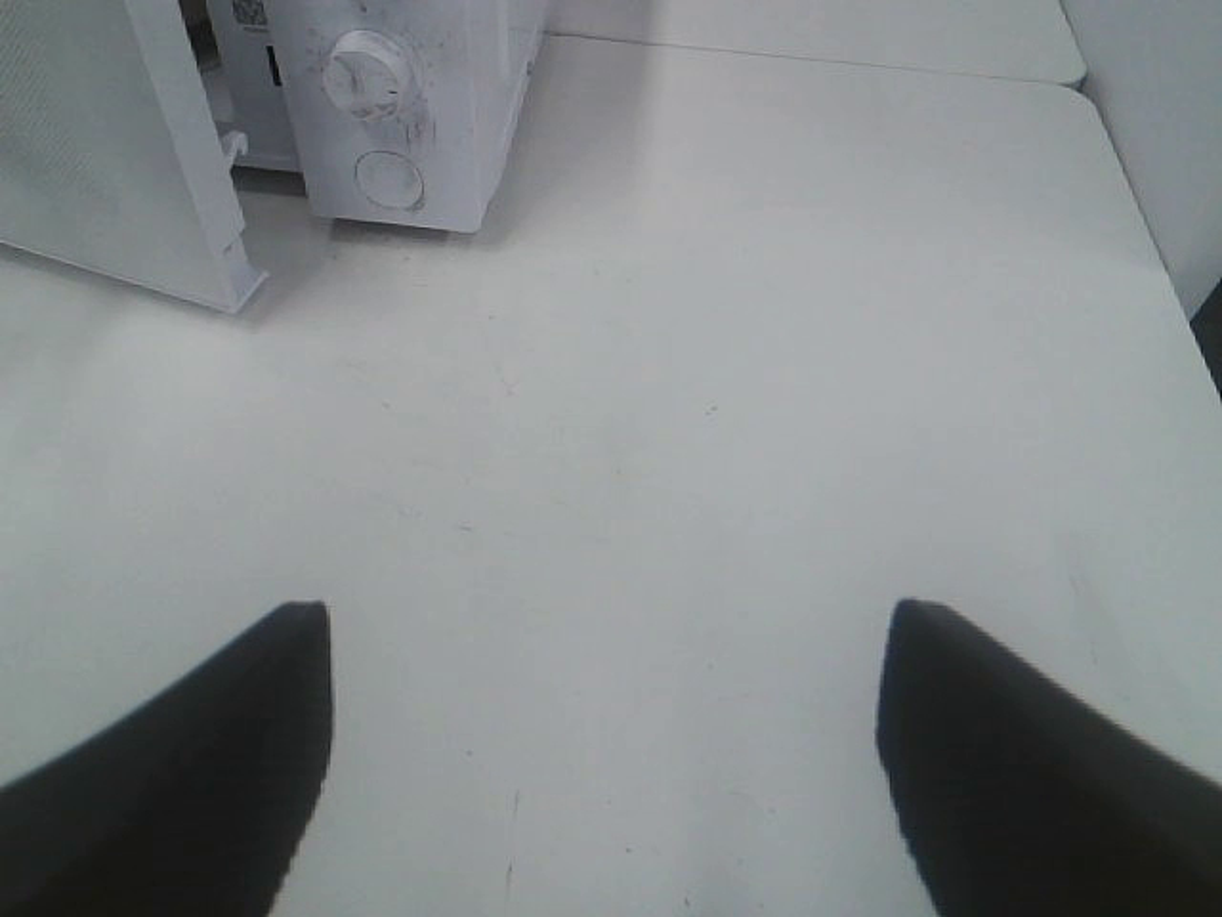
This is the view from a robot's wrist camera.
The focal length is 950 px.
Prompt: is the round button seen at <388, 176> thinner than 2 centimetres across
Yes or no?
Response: no

